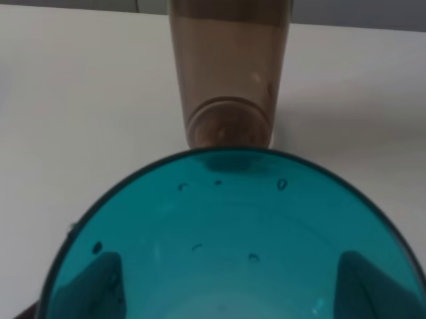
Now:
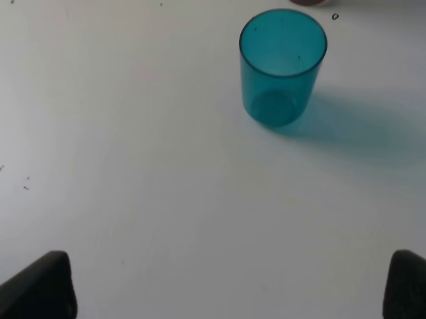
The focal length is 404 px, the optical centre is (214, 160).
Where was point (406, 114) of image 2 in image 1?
out of view
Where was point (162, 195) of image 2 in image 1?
out of view
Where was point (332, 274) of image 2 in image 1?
out of view
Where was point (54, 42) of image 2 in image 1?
out of view
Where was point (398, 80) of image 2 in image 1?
out of view
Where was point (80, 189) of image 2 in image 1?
out of view
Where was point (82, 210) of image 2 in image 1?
out of view
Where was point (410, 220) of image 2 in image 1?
out of view
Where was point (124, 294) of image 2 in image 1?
out of view
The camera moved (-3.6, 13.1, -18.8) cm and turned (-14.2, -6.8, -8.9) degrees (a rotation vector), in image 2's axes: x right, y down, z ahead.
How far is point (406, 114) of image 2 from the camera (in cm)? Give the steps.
In image 1: out of view, so can't triangulate
Estimated depth ≈ 39.9 cm
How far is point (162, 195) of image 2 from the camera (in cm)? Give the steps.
In image 1: out of view, so can't triangulate
Estimated depth ≈ 37.5 cm
